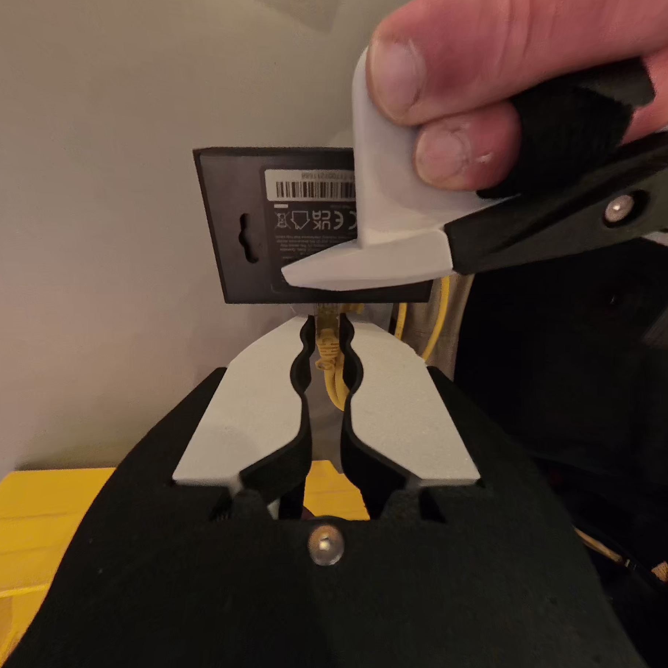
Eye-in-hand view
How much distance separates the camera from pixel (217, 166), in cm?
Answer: 9.2 cm
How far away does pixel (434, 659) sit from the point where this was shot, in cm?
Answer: 3.8 cm
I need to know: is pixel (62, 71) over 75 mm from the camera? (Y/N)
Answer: Y
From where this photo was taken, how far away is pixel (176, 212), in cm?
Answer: 20.5 cm
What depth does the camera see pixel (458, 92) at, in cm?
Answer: 6.3 cm
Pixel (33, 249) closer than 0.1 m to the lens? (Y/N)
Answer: N
